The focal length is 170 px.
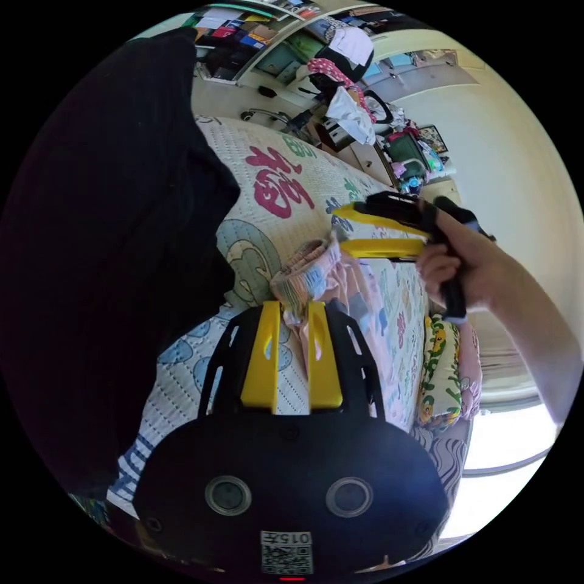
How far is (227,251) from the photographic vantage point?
0.164 m

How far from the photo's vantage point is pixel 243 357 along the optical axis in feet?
0.256

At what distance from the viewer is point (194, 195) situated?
80 mm

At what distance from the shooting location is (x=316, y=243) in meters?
0.230

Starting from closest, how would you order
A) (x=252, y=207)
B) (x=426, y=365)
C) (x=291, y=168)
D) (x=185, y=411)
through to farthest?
1. (x=185, y=411)
2. (x=252, y=207)
3. (x=291, y=168)
4. (x=426, y=365)

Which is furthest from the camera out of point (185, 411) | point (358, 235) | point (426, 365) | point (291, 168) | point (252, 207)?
point (426, 365)

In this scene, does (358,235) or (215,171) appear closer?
(215,171)

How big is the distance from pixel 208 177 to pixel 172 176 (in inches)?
0.99

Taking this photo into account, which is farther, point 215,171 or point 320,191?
point 320,191

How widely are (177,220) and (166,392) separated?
5.35 inches

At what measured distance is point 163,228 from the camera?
0.066m

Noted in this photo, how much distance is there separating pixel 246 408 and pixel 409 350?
0.832 meters

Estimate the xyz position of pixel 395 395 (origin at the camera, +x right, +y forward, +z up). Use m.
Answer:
(0.358, 0.476, -0.337)

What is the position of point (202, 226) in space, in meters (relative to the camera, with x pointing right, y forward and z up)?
(-0.058, 0.094, 0.046)

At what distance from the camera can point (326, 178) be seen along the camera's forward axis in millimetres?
320

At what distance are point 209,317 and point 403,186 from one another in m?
1.861

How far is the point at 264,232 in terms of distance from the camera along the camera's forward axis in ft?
0.645

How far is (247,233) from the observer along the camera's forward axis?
181 millimetres

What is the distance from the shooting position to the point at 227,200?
10.2 cm

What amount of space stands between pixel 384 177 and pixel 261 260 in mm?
1657

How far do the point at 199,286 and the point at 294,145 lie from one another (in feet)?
1.104

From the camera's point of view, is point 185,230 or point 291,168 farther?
point 291,168

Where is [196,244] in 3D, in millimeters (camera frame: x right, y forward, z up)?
(-61, 93, 34)
